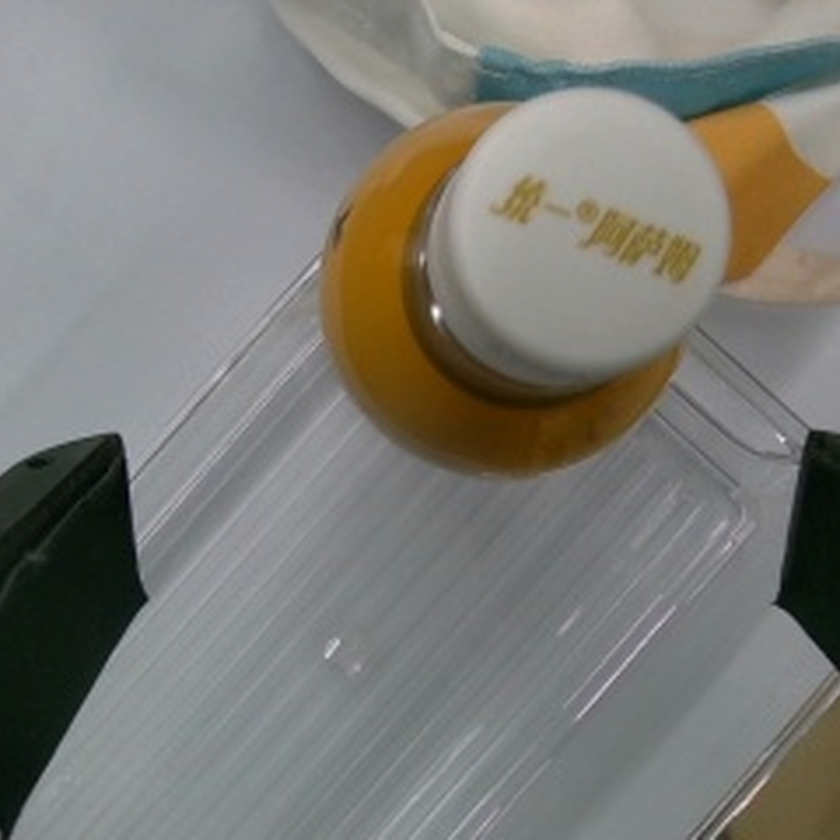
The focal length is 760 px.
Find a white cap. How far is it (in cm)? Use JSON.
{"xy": [579, 236], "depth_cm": 7.7}
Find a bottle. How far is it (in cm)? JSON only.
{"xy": [526, 253], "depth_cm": 7.7}
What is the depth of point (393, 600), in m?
0.25
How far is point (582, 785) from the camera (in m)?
0.25
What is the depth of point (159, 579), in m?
0.24
